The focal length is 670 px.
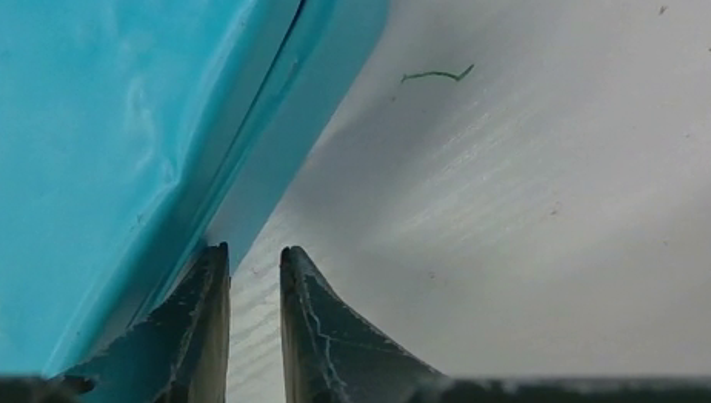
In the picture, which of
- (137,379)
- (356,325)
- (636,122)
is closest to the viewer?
(137,379)

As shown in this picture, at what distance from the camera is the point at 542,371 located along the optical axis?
17.3 cm

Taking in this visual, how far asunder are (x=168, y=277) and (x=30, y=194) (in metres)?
0.03

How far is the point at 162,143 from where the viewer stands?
10.7 centimetres

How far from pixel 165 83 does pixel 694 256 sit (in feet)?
0.41

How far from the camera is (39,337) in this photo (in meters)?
0.12

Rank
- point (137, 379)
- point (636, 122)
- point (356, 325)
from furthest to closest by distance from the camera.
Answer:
point (636, 122)
point (356, 325)
point (137, 379)

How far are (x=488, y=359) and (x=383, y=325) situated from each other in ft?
0.09

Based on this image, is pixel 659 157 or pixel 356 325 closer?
pixel 356 325

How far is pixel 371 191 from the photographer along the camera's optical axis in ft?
0.57

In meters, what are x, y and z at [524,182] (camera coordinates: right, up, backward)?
(0.039, 0.005, -0.166)

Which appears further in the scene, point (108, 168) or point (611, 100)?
point (611, 100)

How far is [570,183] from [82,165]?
110 millimetres

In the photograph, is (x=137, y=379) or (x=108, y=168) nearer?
(x=137, y=379)

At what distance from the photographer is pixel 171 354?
0.273 ft

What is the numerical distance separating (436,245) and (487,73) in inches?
1.73

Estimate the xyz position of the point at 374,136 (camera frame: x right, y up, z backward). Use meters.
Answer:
(0.004, 0.017, -0.171)

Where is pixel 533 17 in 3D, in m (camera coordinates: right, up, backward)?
(0.040, 0.042, -0.158)

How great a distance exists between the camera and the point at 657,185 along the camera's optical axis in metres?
0.16

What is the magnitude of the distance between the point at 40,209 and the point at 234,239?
4.0 cm

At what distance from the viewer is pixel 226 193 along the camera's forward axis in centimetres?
12.0

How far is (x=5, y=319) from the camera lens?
0.12 meters

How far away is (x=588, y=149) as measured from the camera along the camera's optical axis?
16.1 cm
